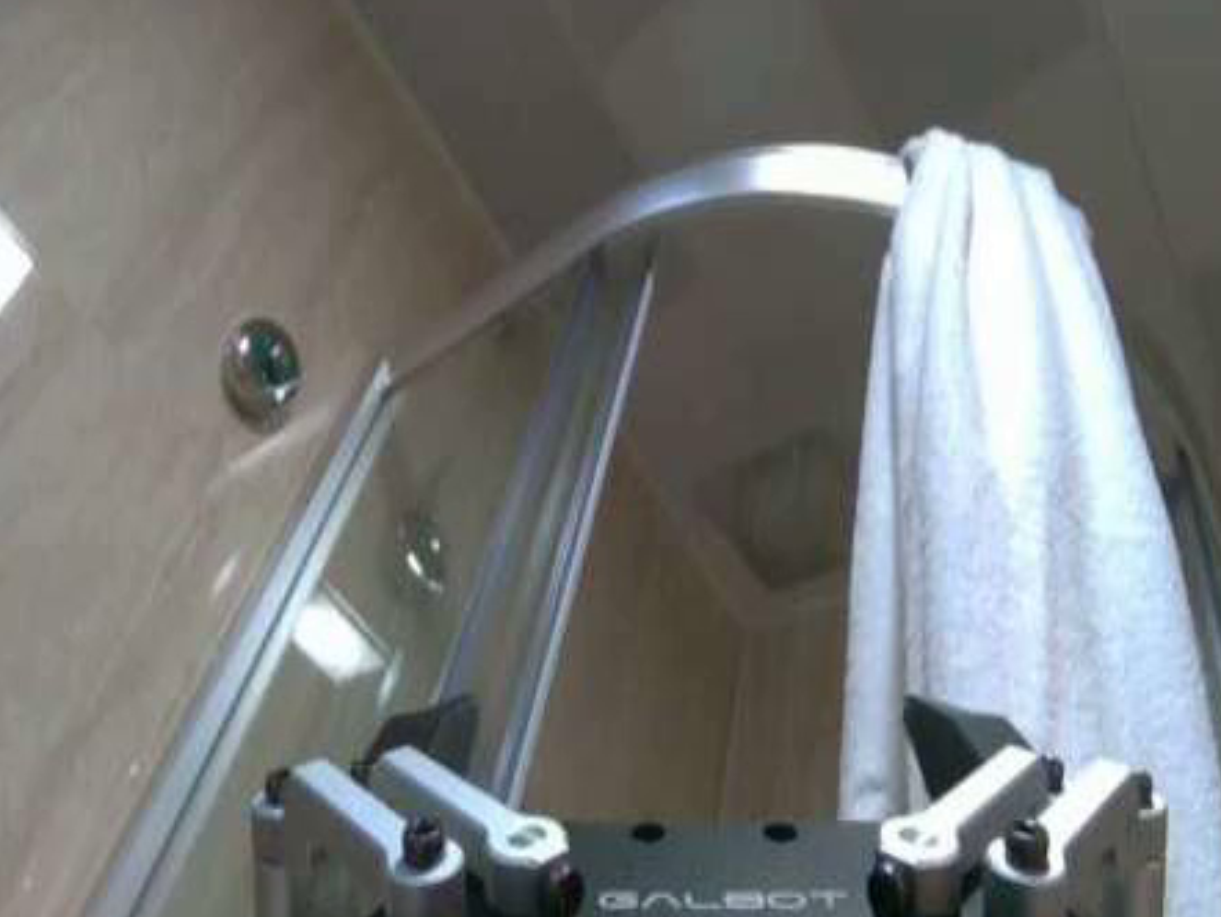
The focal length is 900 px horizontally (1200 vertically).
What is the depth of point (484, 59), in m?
1.306
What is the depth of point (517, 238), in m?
1.467
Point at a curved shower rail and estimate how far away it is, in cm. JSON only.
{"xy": [808, 175], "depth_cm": 90.5}
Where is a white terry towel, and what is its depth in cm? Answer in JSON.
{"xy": [1015, 562], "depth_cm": 51.5}
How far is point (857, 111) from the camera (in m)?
1.233
